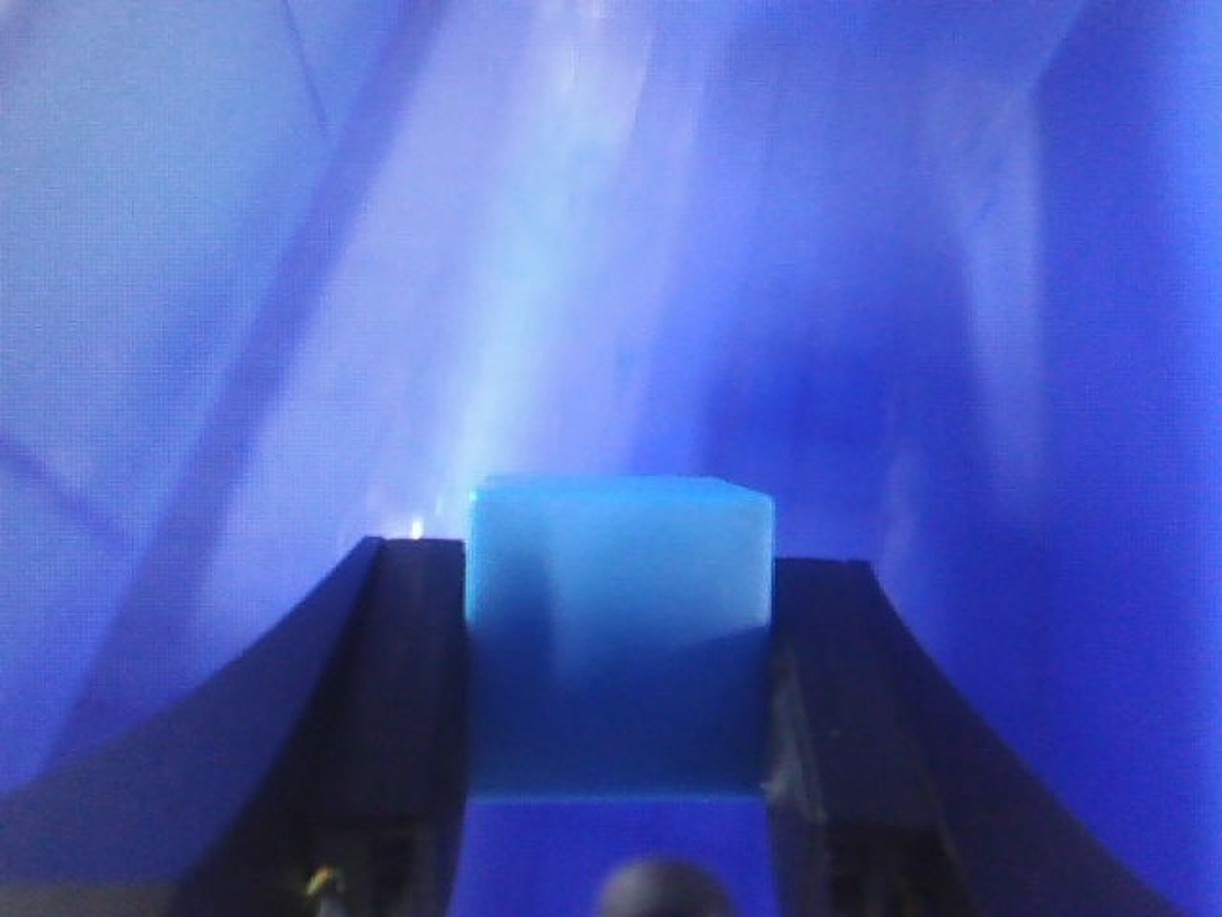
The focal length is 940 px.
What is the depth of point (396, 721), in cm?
8.7
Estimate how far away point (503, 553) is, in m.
0.101
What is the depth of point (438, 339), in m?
0.374
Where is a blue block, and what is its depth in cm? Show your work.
Pixel: (621, 591)
Edges: (619, 478), (619, 795)
Size in pixels = 795 − 478 = 317 px
Real size ≈ 3.4 cm
Depth = focal length × real size ÷ size in pixels = 940 × 3.4 ÷ 317 = 10.1 cm
